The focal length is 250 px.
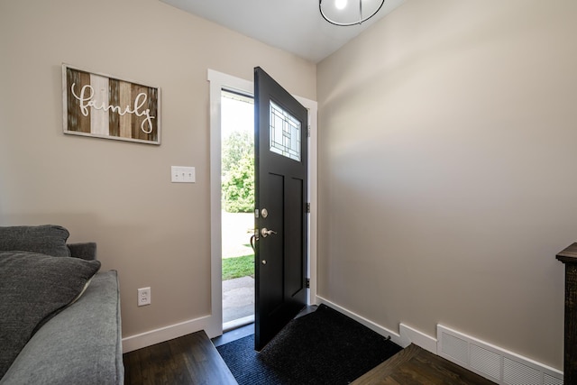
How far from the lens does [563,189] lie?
1.15 metres

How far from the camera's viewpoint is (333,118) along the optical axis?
2.33m

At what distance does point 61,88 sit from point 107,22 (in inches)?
20.8

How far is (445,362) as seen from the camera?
4.95 feet

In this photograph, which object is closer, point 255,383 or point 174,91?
point 255,383

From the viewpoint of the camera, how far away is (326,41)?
7.07ft

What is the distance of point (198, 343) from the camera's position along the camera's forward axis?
1718 mm

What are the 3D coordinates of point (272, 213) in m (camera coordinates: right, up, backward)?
(-0.12, -0.15, -1.81)

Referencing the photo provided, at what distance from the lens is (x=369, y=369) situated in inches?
60.2

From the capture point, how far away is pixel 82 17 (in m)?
1.50

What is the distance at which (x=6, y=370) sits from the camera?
28.0 inches

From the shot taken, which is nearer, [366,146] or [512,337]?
[512,337]

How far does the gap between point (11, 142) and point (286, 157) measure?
1642 millimetres

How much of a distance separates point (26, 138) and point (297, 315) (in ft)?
7.46

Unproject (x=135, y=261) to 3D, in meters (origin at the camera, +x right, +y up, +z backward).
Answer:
(-1.04, -0.47, -1.68)

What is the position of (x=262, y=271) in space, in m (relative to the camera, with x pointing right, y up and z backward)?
(-0.17, -0.54, -1.67)

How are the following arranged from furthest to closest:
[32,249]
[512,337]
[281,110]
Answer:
[281,110] > [512,337] > [32,249]

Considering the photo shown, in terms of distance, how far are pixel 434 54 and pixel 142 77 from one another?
194 cm

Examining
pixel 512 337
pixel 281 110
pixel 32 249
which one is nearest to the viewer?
pixel 32 249

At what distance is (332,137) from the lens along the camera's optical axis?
7.67 ft

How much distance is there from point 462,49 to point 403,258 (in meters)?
1.38

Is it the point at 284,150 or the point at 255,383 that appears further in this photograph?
the point at 284,150

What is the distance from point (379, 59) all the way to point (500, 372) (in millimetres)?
2139
